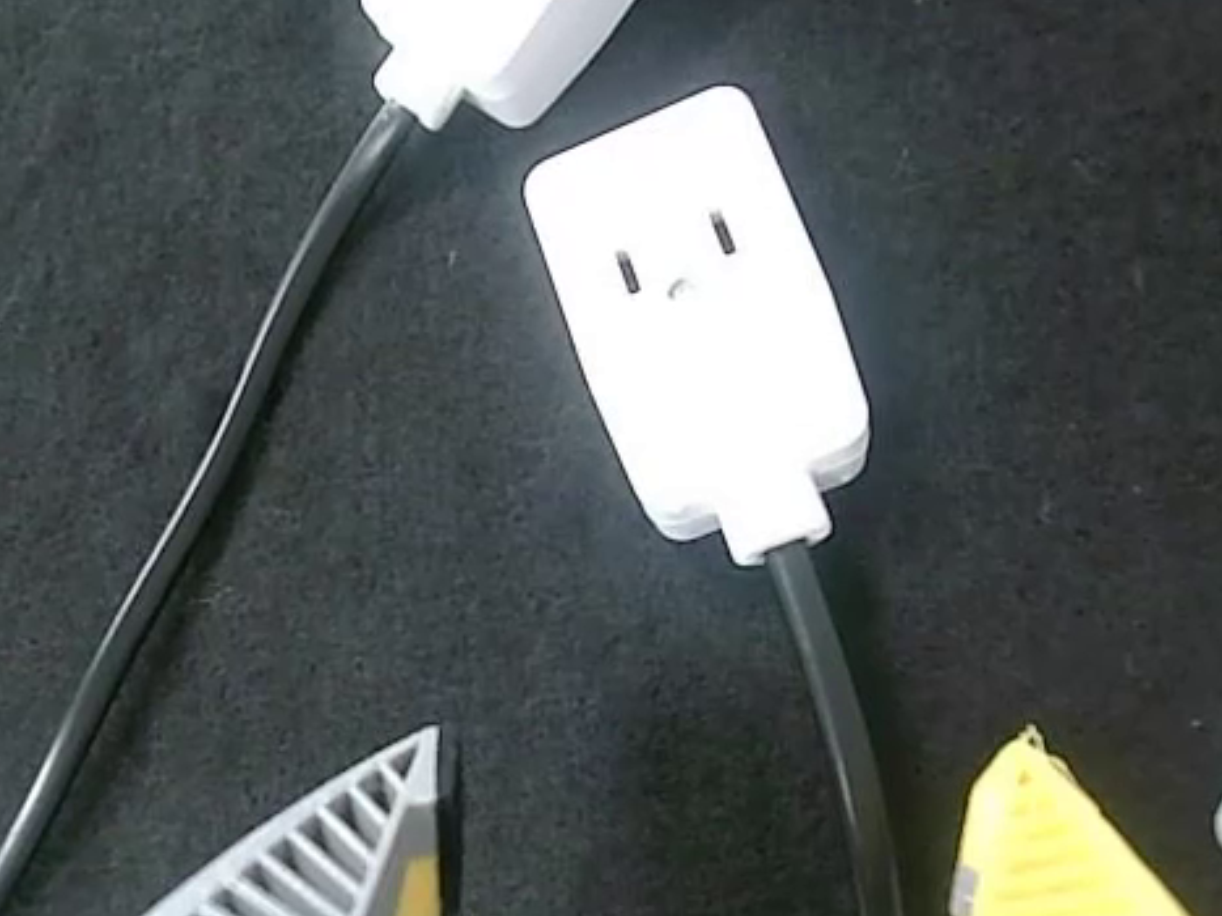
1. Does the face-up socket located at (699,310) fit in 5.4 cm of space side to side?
yes
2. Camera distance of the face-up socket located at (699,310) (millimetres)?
143
